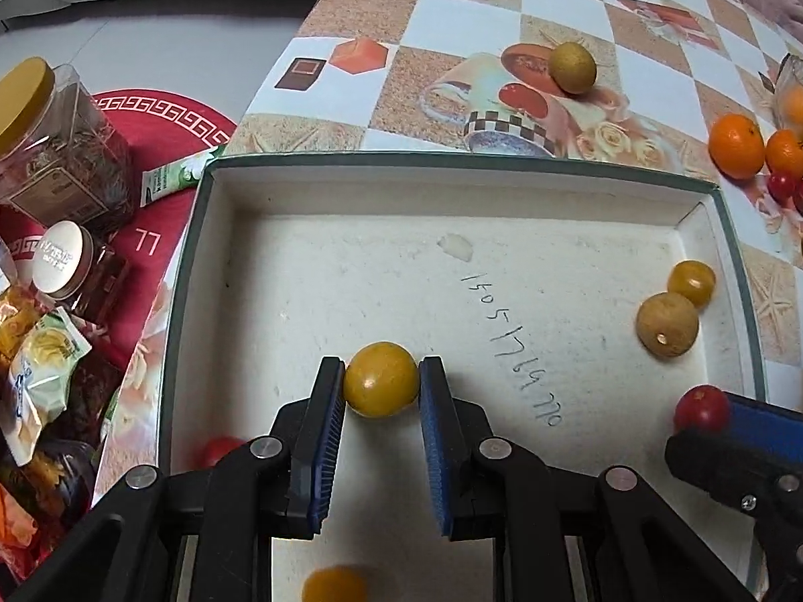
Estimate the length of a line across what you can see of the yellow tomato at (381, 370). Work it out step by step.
True size ≈ 2.2 cm
Opposite edges: (381, 341), (381, 417)
Size in the image = 417 − 341 = 76 px
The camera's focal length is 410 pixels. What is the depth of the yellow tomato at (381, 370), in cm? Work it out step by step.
Depth = focal length × true size / size in the image = 410 × 2.2 / 76 = 11.9 cm
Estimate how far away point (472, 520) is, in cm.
6.6
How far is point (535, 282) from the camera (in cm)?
15.1
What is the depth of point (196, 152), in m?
0.41
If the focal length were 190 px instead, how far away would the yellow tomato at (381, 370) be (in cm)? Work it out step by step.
Depth = focal length × true size / size in the image = 190 × 2.2 / 76 = 5.5 cm
